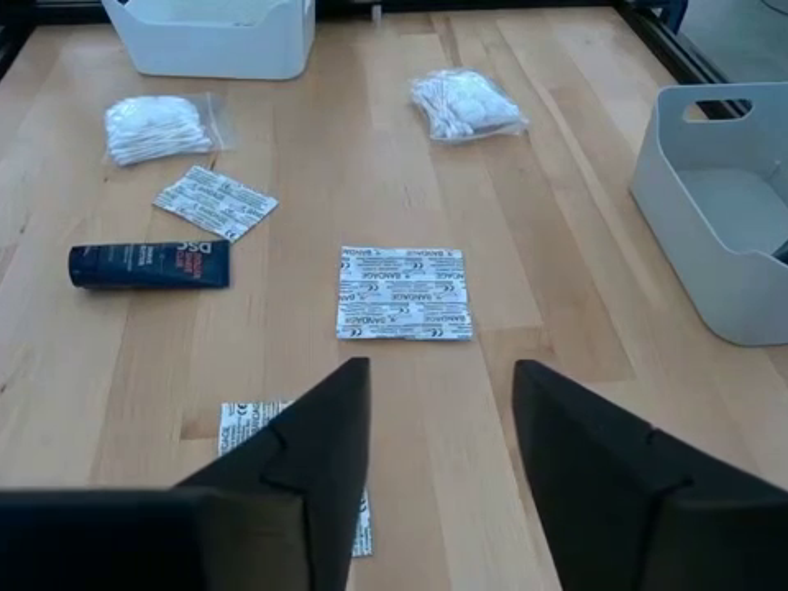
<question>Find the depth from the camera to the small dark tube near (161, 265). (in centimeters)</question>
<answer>It's 36.9 centimeters away.</answer>
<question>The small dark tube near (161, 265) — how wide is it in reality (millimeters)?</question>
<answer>Something like 32 millimeters.</answer>
